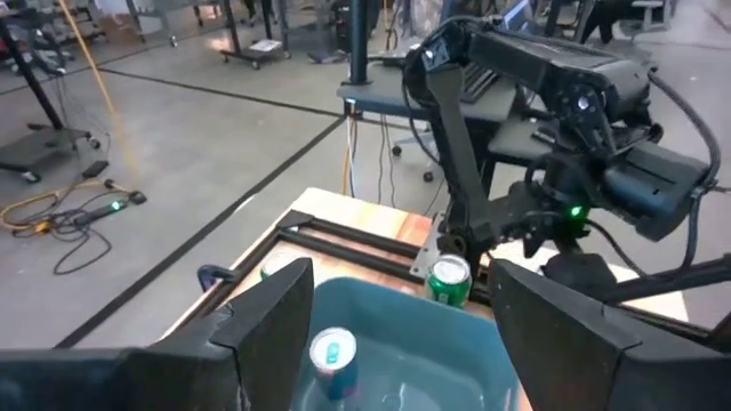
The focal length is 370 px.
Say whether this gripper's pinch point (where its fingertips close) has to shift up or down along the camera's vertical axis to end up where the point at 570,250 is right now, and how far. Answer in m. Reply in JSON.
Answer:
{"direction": "down", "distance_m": 0.029}

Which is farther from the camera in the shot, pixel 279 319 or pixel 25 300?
pixel 25 300

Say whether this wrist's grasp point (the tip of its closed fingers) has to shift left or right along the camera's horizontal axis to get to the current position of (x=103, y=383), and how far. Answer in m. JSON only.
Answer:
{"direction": "left", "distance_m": 0.036}

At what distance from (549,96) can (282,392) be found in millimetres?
389

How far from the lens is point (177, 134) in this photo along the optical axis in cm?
296.8

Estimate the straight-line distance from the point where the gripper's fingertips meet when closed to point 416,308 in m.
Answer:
0.409

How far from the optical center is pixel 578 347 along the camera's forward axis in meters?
0.068

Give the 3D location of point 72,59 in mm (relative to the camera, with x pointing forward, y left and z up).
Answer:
(4079, 3301, 1660)

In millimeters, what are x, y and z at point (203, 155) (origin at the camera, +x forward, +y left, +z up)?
(2711, 1212, 390)

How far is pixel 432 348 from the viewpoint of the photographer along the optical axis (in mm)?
523

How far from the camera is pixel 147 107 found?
11.035 feet

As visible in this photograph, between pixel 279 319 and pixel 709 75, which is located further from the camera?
pixel 709 75

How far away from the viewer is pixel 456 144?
529 millimetres

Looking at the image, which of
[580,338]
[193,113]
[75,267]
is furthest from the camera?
[193,113]

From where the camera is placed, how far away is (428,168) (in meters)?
2.523

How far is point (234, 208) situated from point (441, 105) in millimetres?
1932

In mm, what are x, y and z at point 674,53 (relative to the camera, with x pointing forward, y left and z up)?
(3952, -3299, 1682)

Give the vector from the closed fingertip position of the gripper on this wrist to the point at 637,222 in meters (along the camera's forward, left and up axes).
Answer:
(0.240, -0.247, 0.006)

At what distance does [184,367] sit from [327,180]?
2404mm

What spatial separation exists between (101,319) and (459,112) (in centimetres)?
181.3

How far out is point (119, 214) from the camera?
86.30 inches

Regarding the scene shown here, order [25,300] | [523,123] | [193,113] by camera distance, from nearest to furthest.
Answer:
[523,123], [25,300], [193,113]

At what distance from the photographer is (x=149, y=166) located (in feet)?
8.543

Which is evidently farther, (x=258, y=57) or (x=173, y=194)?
(x=258, y=57)

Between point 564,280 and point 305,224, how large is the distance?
1.697ft

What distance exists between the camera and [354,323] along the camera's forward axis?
21.98 inches

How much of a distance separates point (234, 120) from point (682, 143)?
341.3cm
